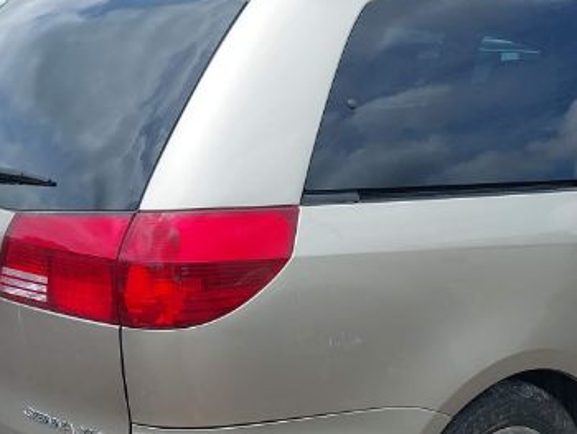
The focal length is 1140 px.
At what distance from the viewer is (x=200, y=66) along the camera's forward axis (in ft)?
8.66

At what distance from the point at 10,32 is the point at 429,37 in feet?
3.78

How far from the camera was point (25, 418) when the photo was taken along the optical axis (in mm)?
2772

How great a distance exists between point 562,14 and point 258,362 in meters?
1.47

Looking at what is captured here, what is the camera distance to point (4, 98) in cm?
306

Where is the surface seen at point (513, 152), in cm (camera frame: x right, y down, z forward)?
(60, -17, 300)

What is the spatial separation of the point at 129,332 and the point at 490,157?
1.07 meters

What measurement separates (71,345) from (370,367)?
666 millimetres

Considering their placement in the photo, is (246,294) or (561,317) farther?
(561,317)

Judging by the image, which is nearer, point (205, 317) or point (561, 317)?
point (205, 317)

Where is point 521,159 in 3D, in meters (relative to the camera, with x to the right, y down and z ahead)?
(0.62, -0.16, 3.01)

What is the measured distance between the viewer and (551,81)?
3.16 metres

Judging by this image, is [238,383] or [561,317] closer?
[238,383]

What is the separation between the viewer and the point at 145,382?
2.46 m

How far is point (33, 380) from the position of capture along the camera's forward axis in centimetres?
271

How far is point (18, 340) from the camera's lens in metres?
2.73

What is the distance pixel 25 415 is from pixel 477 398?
111 cm

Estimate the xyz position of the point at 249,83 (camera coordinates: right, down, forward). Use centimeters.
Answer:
(-8, -30, 261)

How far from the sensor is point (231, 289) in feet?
8.09

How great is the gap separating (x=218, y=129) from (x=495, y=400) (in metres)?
1.01

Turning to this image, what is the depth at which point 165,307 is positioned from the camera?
2.44 metres
